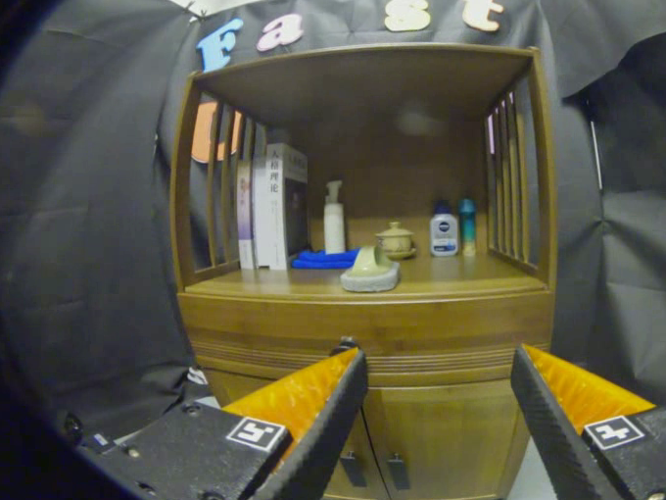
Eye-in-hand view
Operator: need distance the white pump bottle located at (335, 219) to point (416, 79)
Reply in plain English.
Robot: I get 15 in.
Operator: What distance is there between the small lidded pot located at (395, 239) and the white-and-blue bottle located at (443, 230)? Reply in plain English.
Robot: They're about 4 in apart.
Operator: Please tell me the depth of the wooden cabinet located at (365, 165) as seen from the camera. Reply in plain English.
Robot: Its depth is about 28 in.
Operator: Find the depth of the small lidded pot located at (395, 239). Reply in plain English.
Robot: Roughly 25 in from the viewpoint.
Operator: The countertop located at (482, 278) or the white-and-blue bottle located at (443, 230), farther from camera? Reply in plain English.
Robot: The white-and-blue bottle, by depth.
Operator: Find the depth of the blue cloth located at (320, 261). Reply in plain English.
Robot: It's roughly 24 in from the lens.
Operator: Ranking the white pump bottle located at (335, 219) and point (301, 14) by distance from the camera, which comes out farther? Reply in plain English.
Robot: I think point (301, 14).
